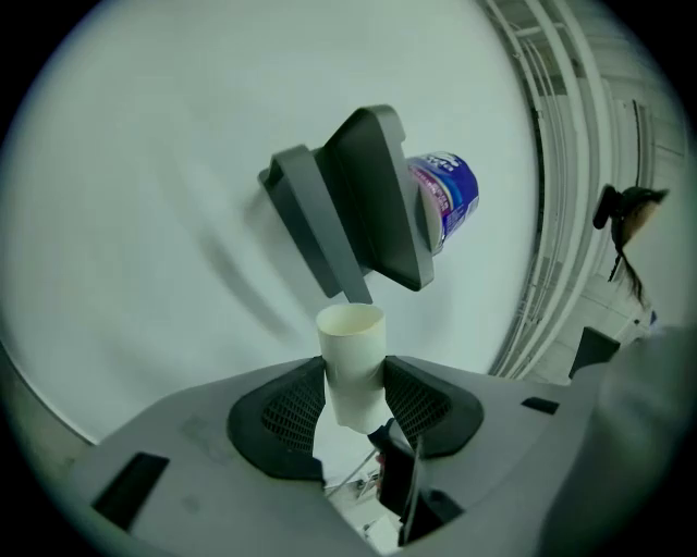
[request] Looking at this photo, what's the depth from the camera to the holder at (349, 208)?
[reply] 18.1 cm
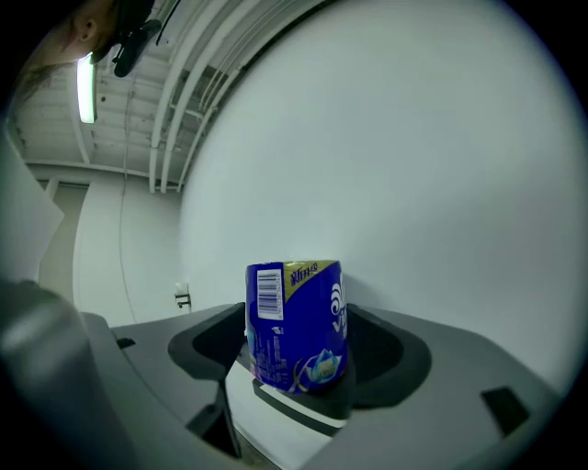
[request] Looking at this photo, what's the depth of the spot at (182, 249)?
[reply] 121.1 cm
